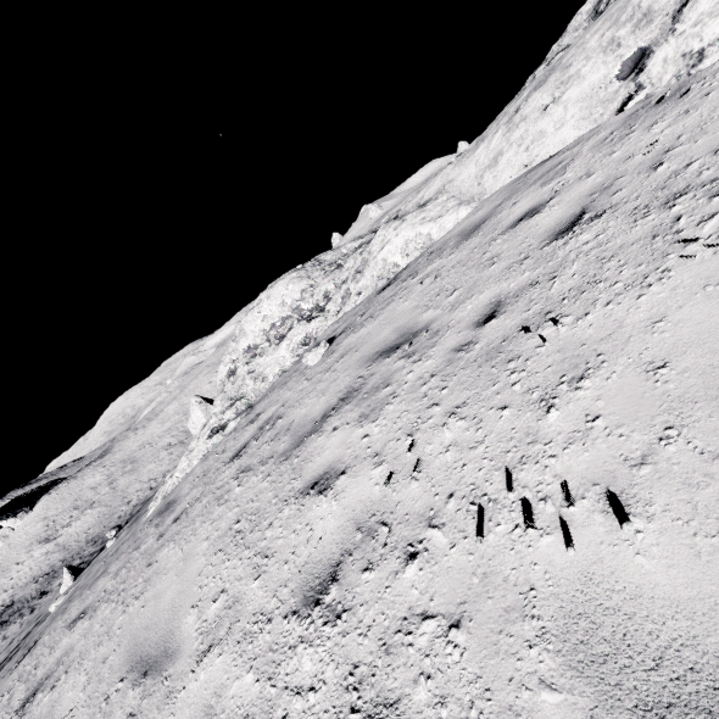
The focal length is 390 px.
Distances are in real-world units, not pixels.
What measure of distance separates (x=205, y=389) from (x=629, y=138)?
68443mm

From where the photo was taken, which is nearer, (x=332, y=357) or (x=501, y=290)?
(x=501, y=290)

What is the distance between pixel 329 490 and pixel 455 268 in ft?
11.4

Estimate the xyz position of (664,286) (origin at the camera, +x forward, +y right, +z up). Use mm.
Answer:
(2538, 2040, 486)

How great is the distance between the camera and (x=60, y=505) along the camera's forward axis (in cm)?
6288

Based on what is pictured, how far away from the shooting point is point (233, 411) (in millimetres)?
9574

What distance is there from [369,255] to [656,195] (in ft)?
21.8

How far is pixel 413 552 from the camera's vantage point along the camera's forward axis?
2550 millimetres

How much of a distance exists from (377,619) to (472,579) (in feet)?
2.29

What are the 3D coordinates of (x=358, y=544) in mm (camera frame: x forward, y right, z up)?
(2949, 1, -1388)

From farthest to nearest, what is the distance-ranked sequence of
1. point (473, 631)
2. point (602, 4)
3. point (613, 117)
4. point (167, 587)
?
point (602, 4) → point (613, 117) → point (167, 587) → point (473, 631)

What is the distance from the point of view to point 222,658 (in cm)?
320

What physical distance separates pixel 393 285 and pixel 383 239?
2272mm

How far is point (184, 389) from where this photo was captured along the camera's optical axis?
74.7 m

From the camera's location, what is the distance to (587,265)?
3311 mm

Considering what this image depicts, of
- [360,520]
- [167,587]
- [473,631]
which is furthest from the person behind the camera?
[167,587]

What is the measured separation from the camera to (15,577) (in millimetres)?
51353

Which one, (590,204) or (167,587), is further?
(167,587)

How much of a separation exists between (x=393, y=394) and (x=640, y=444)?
241 cm

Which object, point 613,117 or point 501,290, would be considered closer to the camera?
point 501,290

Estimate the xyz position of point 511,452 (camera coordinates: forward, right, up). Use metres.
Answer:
(2.51, 0.99, -0.60)

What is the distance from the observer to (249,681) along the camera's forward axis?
2.84m

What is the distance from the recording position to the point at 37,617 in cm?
2824
